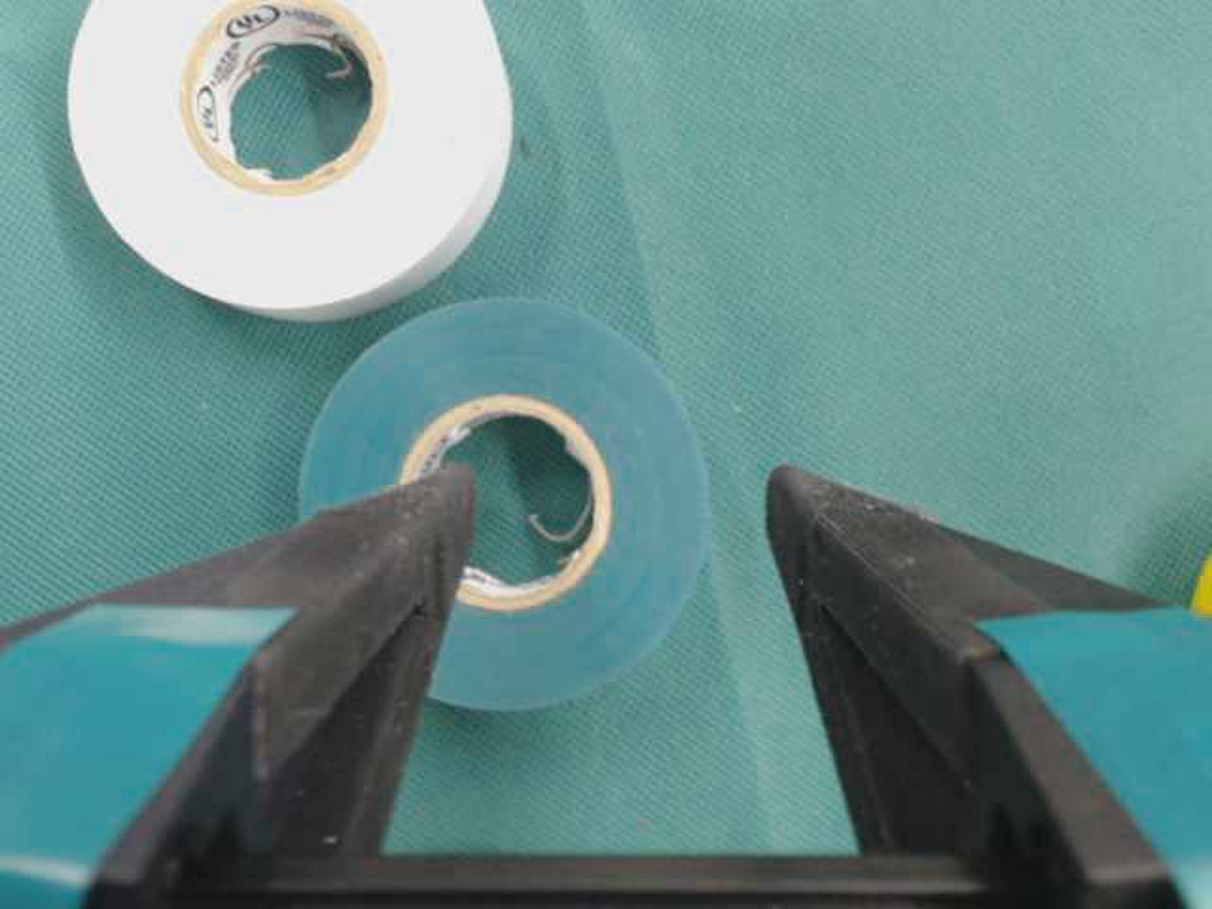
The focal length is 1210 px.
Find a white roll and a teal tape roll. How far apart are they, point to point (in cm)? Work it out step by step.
White roll: at (330, 245), depth ~ 20.7 cm
Teal tape roll: at (527, 644), depth ~ 20.7 cm
Difference in the image plane ~ 7.7 cm
Depth difference = 20.7 - 20.7 = 0.0 cm
Straight-line distance = sqrt(difference in the image plane**2 + depth difference**2) = sqrt(7.7**2 + 0.0**2) = 7.7 cm
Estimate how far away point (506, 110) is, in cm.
21.6
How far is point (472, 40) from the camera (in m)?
0.21
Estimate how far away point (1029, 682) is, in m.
0.08
